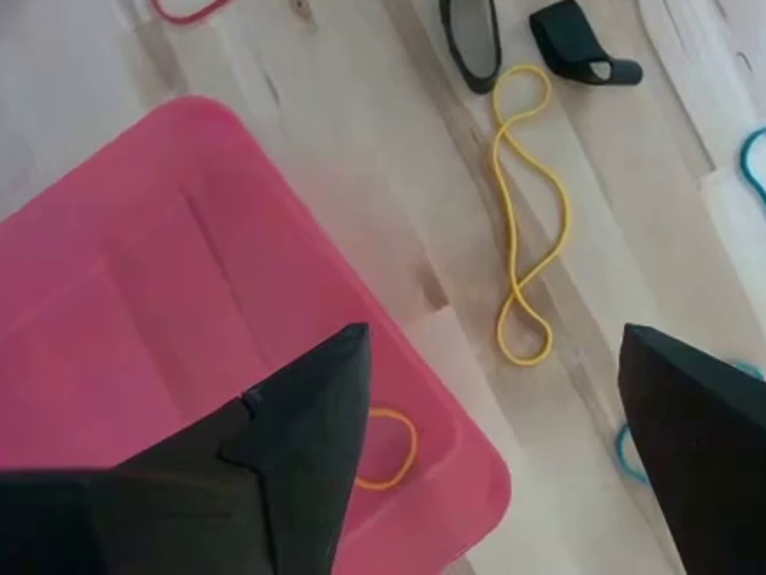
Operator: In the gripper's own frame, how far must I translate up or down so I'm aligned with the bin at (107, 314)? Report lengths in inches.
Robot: 2.2 in down.
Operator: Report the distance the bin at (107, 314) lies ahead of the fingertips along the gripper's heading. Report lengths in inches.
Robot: ~5.2 in.
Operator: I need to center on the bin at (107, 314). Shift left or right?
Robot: Left.
